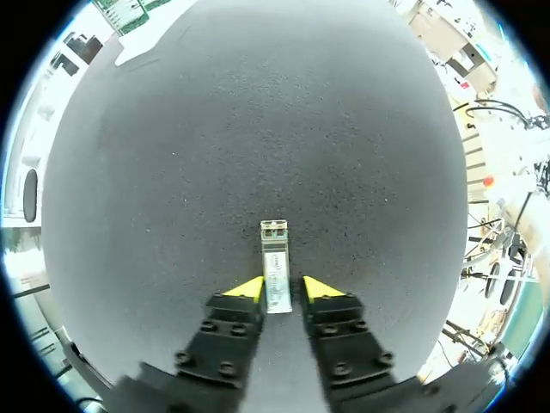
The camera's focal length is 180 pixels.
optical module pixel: (x=277, y=267)
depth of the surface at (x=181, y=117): 10 centimeters
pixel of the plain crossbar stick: not found
